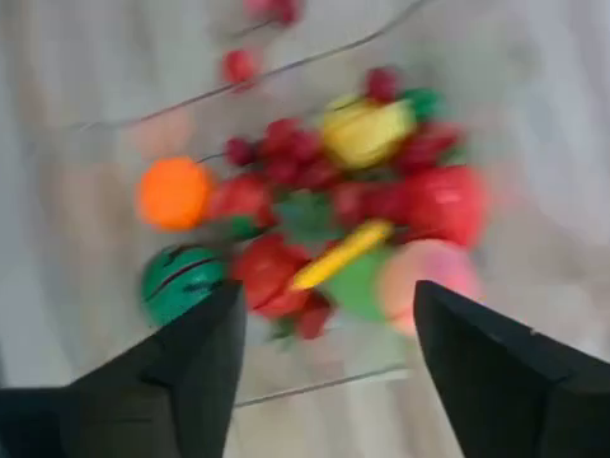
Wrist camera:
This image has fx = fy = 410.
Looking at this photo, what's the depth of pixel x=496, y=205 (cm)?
Approx. 28.5 centimeters

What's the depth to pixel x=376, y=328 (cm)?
Approx. 29.7 centimeters

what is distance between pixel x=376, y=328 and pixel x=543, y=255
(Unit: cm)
Approx. 12.4 centimeters

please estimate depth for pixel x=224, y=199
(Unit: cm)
Approx. 26.5 centimeters

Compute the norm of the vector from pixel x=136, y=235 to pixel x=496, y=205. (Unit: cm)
Approx. 26.3 centimeters

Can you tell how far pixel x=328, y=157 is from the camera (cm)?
Approx. 26.2 centimeters

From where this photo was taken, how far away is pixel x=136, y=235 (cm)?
Approx. 31.6 centimeters

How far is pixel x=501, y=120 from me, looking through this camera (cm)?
Approx. 28.4 centimeters

